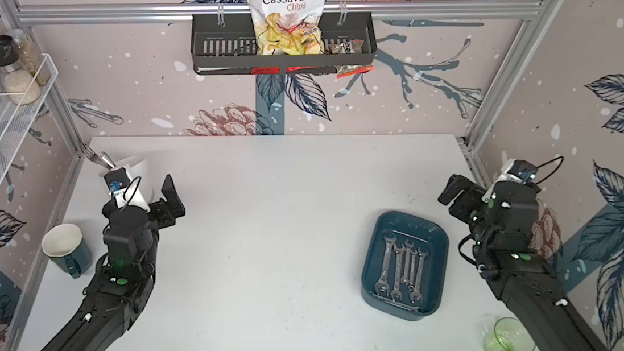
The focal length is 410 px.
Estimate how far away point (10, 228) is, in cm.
96.4
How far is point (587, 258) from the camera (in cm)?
85.6
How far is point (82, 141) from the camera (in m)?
1.28
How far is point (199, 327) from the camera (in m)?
0.90
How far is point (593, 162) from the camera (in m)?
0.83
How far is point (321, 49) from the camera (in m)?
0.90
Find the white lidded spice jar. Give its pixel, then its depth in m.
(21, 86), 0.843 m
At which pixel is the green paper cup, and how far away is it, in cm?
(63, 243), 93.4 cm
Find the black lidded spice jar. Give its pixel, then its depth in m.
(1, 49), 0.798 m
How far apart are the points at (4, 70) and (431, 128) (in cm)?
112.0
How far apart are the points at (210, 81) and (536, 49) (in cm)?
81.8
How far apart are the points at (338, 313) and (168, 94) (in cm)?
72.9
